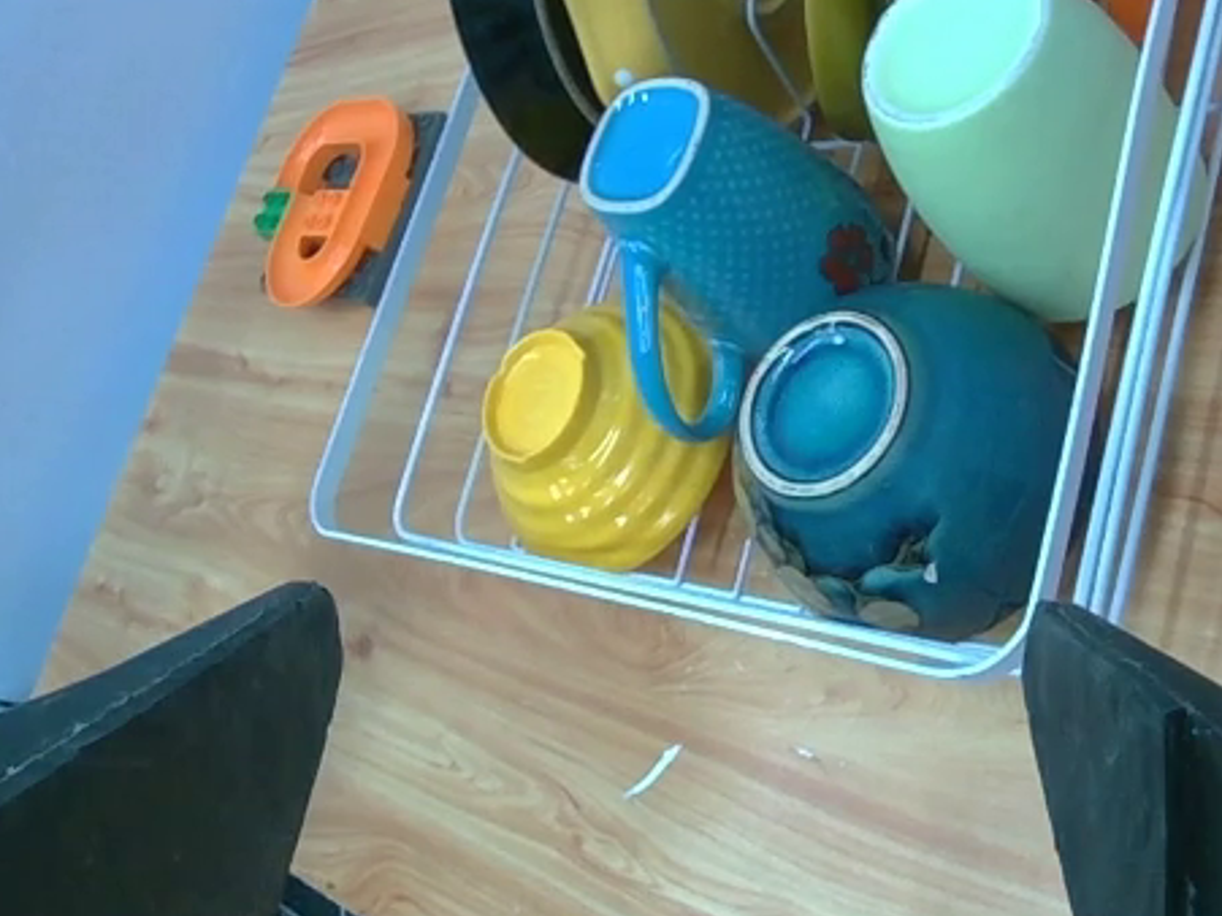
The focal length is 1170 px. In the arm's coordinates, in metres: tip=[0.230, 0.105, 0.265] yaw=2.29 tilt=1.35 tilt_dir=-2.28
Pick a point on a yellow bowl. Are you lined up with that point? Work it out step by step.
Yellow bowl: pixel (602, 486)
Going straight down, the gripper lands at: (1197, 834)
Gap right in the picture ~ -0.185 m
Gap up in the picture ~ 0.139 m
Picture right, in the arm's axes = (cos(yaw), sin(yaw)) = (cos(2.29), sin(2.29)) = (-0.659, 0.752)
Picture up, in the arm's axes = (-sin(yaw), cos(yaw)) = (-0.752, -0.659)
Move = gap right * picture right + gap up * picture up = -0.185 * (-0.659, 0.752) + 0.139 * (-0.752, -0.659) = (0.017, -0.231) m
New position = tip + move = (0.230, 0.105) + (0.017, -0.231) = (0.247, -0.126) m
Length of the move = sqrt(0.017**2 + (-0.231)**2) = 0.232 m
Lined up (within 0.02 m)? 0.232 >= 0.02, so no
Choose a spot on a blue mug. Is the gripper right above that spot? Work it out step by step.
Blue mug: pixel (906, 399)
Going straight down, the gripper lands at: (1197, 834)
Gap right in the picture ~ -0.037 m
Gap up in the picture ~ 0.114 m
Picture right, in the arm's axes = (cos(yaw), sin(yaw)) = (cos(2.29), sin(2.29)) = (-0.659, 0.752)
Picture up, in the arm's axes = (-sin(yaw), cos(yaw)) = (-0.752, -0.659)
Move = gap right * picture right + gap up * picture up = -0.037 * (-0.659, 0.752) + 0.114 * (-0.752, -0.659) = (-0.061, -0.103) m
New position = tip + move = (0.230, 0.105) + (-0.061, -0.103) = (0.169, 0.002) m
Length of the move = sqrt((-0.061)**2 + (-0.103)**2) = 0.120 m
Lined up (within 0.02 m)? 0.120 >= 0.02, so no
